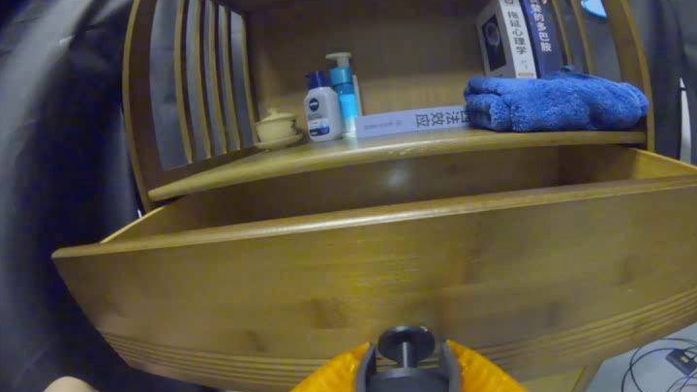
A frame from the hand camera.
[request] Camera-to-spot at x=190, y=260 range? [millimetres] Answer in a sentence.
[reply] From the look of it, the spot at x=190, y=260 is 148 millimetres from the camera.
[request] Estimate the distance that separates the spot at x=472, y=375 and the spot at x=461, y=287. [millimetres] Answer in a sentence.
[reply] The distance from the spot at x=472, y=375 to the spot at x=461, y=287 is 46 millimetres.
[request] The spot at x=272, y=325 is how far from the spot at x=681, y=253? [millimetres] Answer in a sentence.
[reply] The distance from the spot at x=681, y=253 to the spot at x=272, y=325 is 236 millimetres.
[request] Between the spot at x=242, y=336 and the spot at x=326, y=118, how far is it? [millimetres] Answer in a sentence.
[reply] A string stretched from the spot at x=326, y=118 to the spot at x=242, y=336 would measure 423 millimetres.
[request] camera to the spot at x=242, y=336 distance pls
[millimetres] Answer in a sentence.
[reply] The camera sees the spot at x=242, y=336 at a depth of 153 millimetres.
[request] Given the spot at x=326, y=118 and the spot at x=472, y=375, return the one closer to the camera. Answer in a sentence.
[reply] Between the spot at x=326, y=118 and the spot at x=472, y=375, the lens is nearest to the spot at x=472, y=375.
